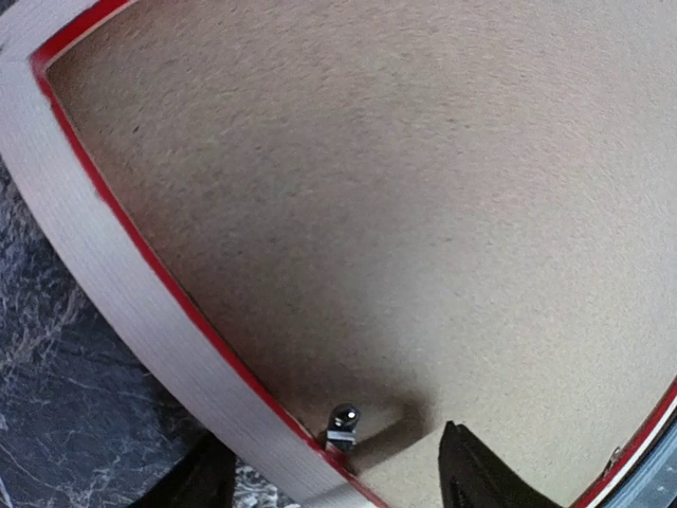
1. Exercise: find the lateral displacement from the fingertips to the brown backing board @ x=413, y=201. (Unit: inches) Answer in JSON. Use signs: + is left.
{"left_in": -0.7}
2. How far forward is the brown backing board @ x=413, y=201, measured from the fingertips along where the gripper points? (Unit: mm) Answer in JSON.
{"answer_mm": 23}
